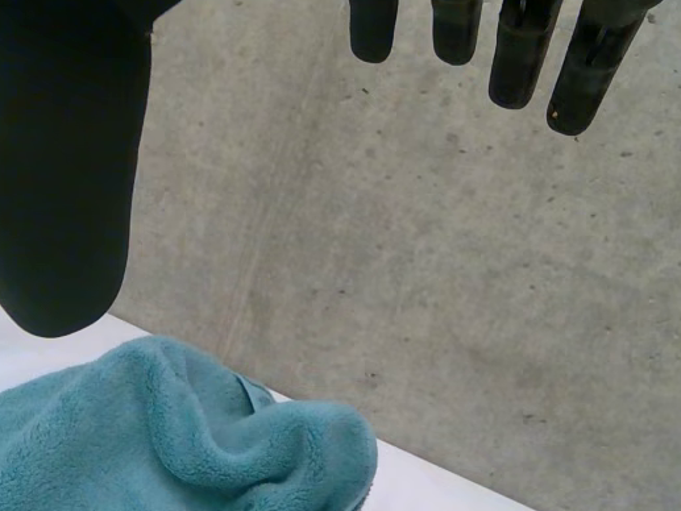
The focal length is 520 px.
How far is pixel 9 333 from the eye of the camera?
65.7 cm

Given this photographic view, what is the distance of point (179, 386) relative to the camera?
0.384 m

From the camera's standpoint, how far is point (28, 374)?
1.951ft

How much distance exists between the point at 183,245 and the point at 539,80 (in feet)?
1.715

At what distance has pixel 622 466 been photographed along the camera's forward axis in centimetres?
61.7

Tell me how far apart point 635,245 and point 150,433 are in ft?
1.789

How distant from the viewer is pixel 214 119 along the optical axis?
0.727m

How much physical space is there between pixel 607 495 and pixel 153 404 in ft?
1.829

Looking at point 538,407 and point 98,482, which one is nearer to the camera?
point 98,482

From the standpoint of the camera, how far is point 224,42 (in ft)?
2.340

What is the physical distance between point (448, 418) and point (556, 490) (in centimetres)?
15.7

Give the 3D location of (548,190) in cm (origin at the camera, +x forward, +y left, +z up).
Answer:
(61.5, -24.9, 7.8)

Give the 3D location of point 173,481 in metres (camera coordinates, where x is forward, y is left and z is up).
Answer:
(0.361, 0.116, -0.157)

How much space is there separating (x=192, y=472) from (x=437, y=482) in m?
0.386

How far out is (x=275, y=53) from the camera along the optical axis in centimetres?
69.5

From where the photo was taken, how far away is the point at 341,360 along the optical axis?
2.308 ft

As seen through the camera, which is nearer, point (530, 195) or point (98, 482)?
point (98, 482)

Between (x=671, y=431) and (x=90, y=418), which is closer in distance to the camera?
(x=90, y=418)

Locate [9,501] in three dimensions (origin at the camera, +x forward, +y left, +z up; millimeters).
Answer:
(305, 194, -144)

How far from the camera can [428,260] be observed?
66.0 cm

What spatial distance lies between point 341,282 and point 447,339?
15.5 cm
